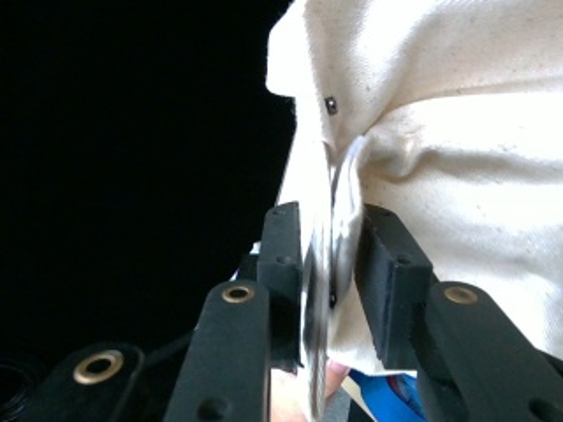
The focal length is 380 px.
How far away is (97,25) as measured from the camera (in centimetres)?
98.4

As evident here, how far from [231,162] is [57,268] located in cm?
58.3

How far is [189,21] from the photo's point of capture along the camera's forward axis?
1072 mm

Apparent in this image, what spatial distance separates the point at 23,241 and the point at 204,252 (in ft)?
1.635

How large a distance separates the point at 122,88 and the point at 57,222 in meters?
0.404

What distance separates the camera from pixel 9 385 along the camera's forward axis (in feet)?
3.593

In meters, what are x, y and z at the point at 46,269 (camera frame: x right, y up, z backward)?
(-0.650, -0.164, -1.078)

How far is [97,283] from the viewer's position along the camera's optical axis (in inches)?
45.49

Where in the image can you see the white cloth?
[519,176]

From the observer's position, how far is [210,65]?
1.129 metres

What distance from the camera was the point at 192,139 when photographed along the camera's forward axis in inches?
45.63

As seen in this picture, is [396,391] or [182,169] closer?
[396,391]

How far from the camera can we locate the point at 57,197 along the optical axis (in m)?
1.040

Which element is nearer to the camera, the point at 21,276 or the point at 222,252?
the point at 21,276

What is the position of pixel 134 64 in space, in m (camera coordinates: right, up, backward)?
(-0.396, 0.397, -1.042)

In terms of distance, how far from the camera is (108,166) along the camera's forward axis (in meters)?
1.077

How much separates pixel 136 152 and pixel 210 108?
25.1 cm

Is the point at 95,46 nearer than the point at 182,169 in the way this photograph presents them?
Yes
